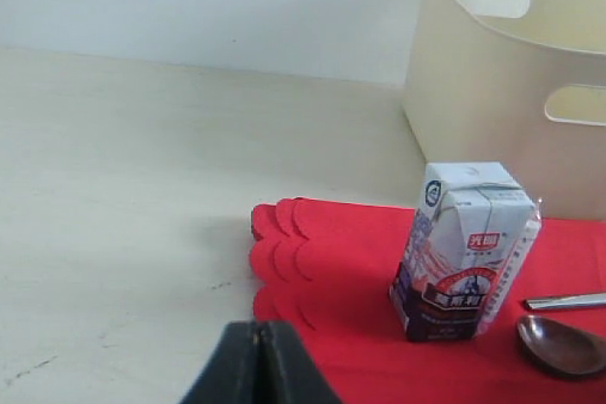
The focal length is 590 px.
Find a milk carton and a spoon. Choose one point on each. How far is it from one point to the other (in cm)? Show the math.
Milk carton: pixel (473, 213), depth ≈ 29.1 cm
Spoon: pixel (567, 350), depth ≈ 34.9 cm
Offset across the image ≈ 11.1 cm
Depth offset = 34.9 - 29.1 = 5.8 cm
Straight-line distance = √(offset across the image² + depth offset²) = √(11.1² + 5.8²) = 12.5 cm
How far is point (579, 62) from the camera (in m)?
0.38
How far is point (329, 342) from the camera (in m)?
0.34
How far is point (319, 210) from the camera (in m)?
0.44
